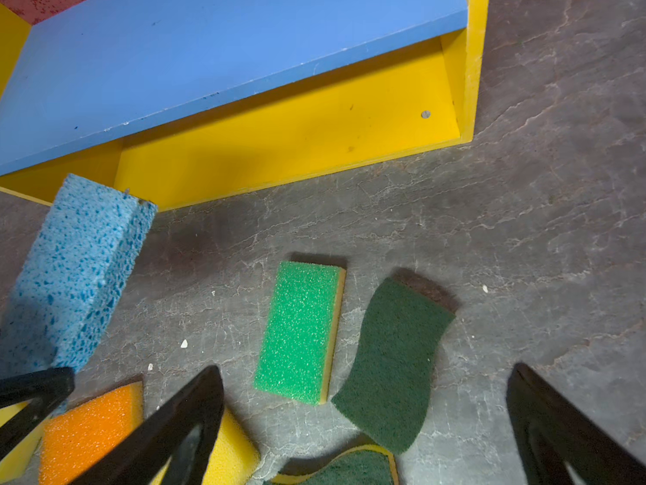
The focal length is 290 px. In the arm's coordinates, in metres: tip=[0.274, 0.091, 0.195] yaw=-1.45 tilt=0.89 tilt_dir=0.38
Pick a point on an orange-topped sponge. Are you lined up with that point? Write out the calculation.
Orange-topped sponge: at (84, 433)
Going straight down, the gripper lands at: (417, 360)
Offset right in the image ≈ -0.354 m
Offset up in the image ≈ -0.067 m
Image right, in the arm's axes = (cos(yaw), sin(yaw)) = (cos(-1.45), sin(-1.45)) = (0.121, -0.993)
Image up, in the arm's axes = (-sin(yaw), cos(yaw)) = (0.993, 0.121)
Move = offset right × image right + offset up × image up = -0.354 × (0.121, -0.993) + (-0.067) × (0.993, 0.121) = (-0.109, 0.343) m
Goal = tip + move = (0.274, 0.091) + (-0.109, 0.343) = (0.165, 0.434) m
Distance to move = √((-0.109)² + 0.343²) = 0.360 m
Lined up (within 0.02 m)? 0.360 ≥ 0.02, so no
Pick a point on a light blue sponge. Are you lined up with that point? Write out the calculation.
Light blue sponge: at (63, 297)
Going straight down, the gripper lands at: (417, 360)
Offset right in the image ≈ -0.182 m
Offset up in the image ≈ 0.036 m
Image right, in the arm's axes = (cos(yaw), sin(yaw)) = (cos(-1.45), sin(-1.45)) = (0.121, -0.993)
Image up, in the arm's axes = (-sin(yaw), cos(yaw)) = (0.993, 0.121)
Move = offset right × image right + offset up × image up = -0.182 × (0.121, -0.993) + 0.036 × (0.993, 0.121) = (0.014, 0.185) m
Goal = tip + move = (0.274, 0.091) + (0.014, 0.185) = (0.288, 0.276) m
Distance to move = √(0.014² + 0.185²) = 0.186 m
Lined up (within 0.02 m)? 0.186 ≥ 0.02, so no
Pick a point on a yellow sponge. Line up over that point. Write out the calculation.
Yellow sponge: at (234, 457)
Going straight down, the gripper lands at: (417, 360)
Offset right in the image ≈ -0.163 m
Offset up in the image ≈ -0.071 m
Image right, in the arm's axes = (cos(yaw), sin(yaw)) = (cos(-1.45), sin(-1.45)) = (0.121, -0.993)
Image up, in the arm's axes = (-sin(yaw), cos(yaw)) = (0.993, 0.121)
Move = offset right × image right + offset up × image up = -0.163 × (0.121, -0.993) + (-0.071) × (0.993, 0.121) = (-0.090, 0.153) m
Goal = tip + move = (0.274, 0.091) + (-0.090, 0.153) = (0.184, 0.244) m
Distance to move = √((-0.090)² + 0.153²) = 0.178 m
Already lined up (within 0.02 m)? 0.178 ≥ 0.02, so no
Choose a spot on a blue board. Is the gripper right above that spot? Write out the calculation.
Blue board: at (193, 37)
Going straight down, the gripper lands at: (417, 360)
Offset right in the image ≈ -0.158 m
Offset up in the image ≈ 0.245 m
Image right, in the arm's axes = (cos(yaw), sin(yaw)) = (cos(-1.45), sin(-1.45)) = (0.121, -0.993)
Image up, in the arm's axes = (-sin(yaw), cos(yaw)) = (0.993, 0.121)
Move = offset right × image right + offset up × image up = -0.158 × (0.121, -0.993) + 0.245 × (0.993, 0.121) = (0.224, 0.187) m
Goal = tip + move = (0.274, 0.091) + (0.224, 0.187) = (0.498, 0.278) m
Distance to move = √(0.224² + 0.187²) = 0.292 m
Lined up (within 0.02 m)? 0.292 ≥ 0.02, so no
